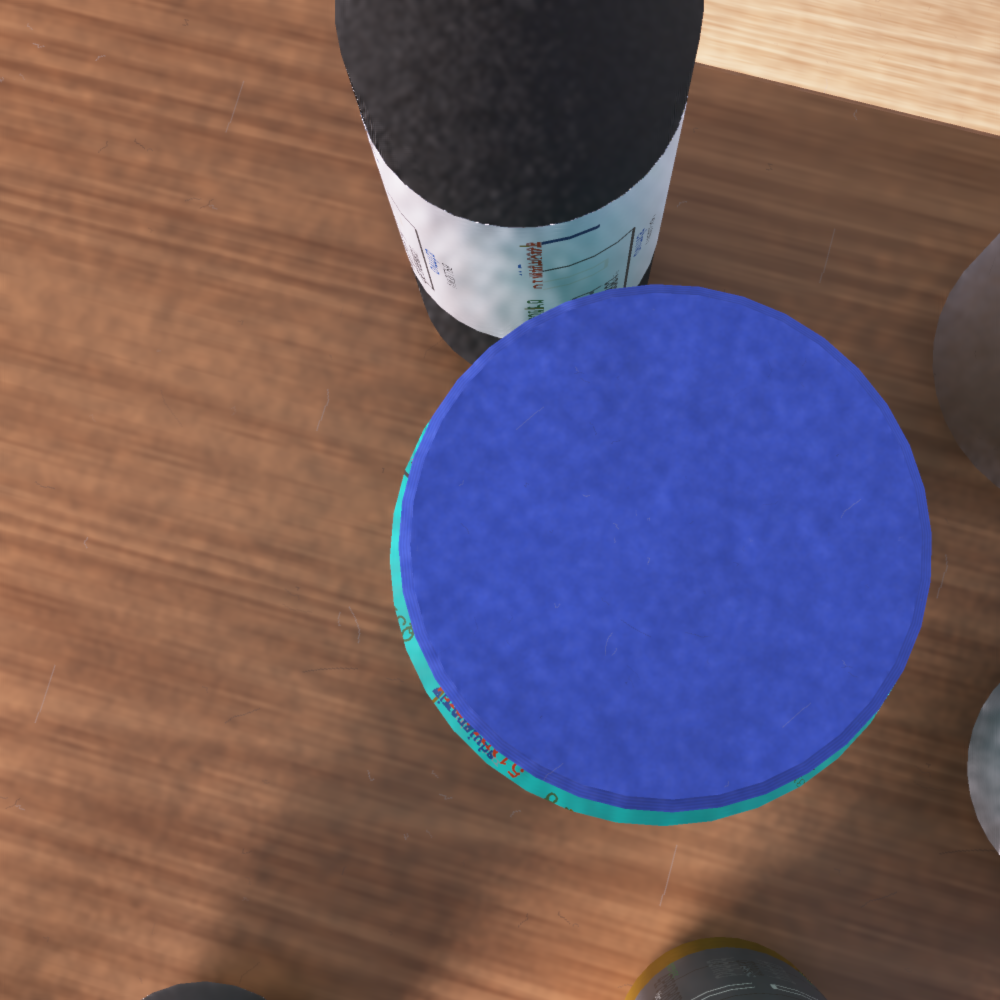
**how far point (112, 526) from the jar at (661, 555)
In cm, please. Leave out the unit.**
19.3

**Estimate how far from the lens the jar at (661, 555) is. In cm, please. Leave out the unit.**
20.5

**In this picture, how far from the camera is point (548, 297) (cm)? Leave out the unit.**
28.2

